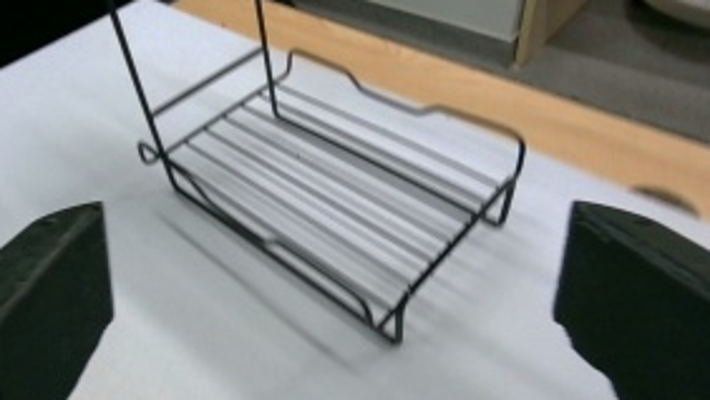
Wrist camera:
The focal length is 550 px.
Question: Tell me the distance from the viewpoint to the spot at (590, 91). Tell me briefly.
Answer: Along the camera's viewing axis, the spot at (590, 91) is 144.3 cm out.

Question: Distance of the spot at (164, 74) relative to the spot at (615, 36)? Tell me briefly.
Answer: The real-world distance between the spot at (615, 36) and the spot at (164, 74) is approximately 147.2 cm.

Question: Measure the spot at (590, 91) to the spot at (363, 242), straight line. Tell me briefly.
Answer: The Euclidean distance from the spot at (590, 91) to the spot at (363, 242) measures 127.7 cm.

